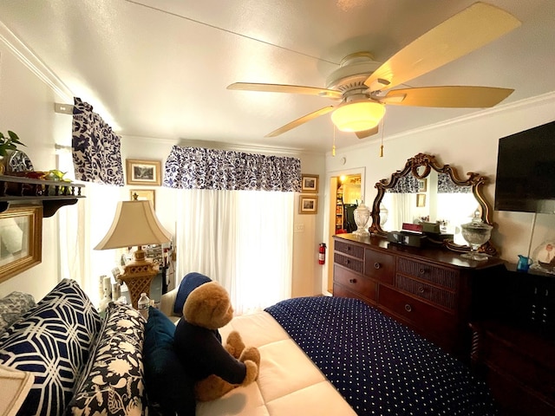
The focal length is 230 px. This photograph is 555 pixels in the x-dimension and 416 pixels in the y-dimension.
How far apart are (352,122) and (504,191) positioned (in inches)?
55.2

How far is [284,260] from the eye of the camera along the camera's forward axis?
343 cm

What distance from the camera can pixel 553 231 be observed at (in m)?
1.55

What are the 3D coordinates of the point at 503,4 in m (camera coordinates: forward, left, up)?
(0.86, -0.86, 0.77)

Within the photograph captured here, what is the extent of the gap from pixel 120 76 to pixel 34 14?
1.50 feet

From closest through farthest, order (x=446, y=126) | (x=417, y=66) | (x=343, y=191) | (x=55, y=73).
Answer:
(x=417, y=66) → (x=55, y=73) → (x=446, y=126) → (x=343, y=191)

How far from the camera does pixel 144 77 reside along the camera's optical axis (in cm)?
138

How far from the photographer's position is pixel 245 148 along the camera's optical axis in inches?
124

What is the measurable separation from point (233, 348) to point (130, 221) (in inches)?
42.0

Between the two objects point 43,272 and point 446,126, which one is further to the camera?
point 446,126

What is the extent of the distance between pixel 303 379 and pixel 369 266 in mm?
1483

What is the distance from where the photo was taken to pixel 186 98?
65.4 inches

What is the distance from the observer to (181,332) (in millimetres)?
1016

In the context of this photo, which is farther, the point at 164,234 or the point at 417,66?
the point at 164,234

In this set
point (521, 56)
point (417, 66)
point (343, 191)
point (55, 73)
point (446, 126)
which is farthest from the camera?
point (343, 191)

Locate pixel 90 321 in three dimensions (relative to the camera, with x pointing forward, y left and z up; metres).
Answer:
(1.03, 0.84, -0.52)

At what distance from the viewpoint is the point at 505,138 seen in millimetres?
1628

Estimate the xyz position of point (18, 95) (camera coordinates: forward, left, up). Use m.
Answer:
(1.15, 1.31, 0.57)

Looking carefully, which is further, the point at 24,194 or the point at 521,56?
the point at 521,56

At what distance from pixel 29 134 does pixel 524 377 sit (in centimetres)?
305

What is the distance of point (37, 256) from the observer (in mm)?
1194

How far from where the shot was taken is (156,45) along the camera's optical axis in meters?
1.09

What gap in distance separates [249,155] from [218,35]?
208cm
